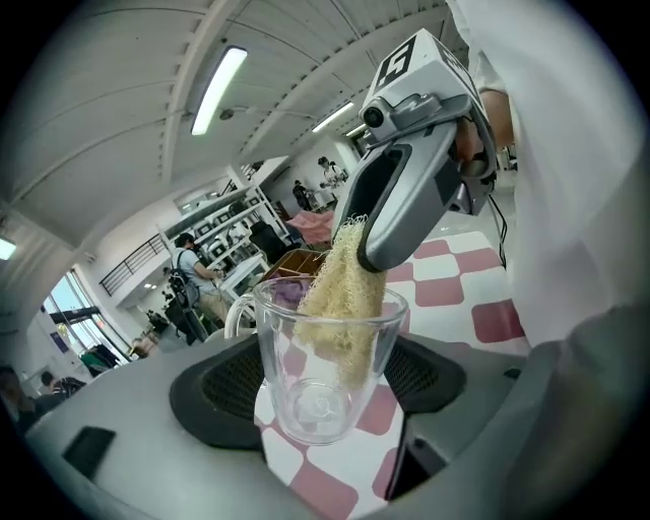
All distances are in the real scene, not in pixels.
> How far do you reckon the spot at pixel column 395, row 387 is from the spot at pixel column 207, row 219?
Roughly 2.89 m
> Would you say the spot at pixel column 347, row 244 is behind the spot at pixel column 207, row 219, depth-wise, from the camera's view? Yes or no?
No
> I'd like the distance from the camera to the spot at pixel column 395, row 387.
Roughly 0.06 m
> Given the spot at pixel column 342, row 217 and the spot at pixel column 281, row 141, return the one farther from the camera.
The spot at pixel column 281, row 141
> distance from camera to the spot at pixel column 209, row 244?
Roughly 2.24 m
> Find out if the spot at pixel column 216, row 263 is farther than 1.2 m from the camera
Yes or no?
Yes
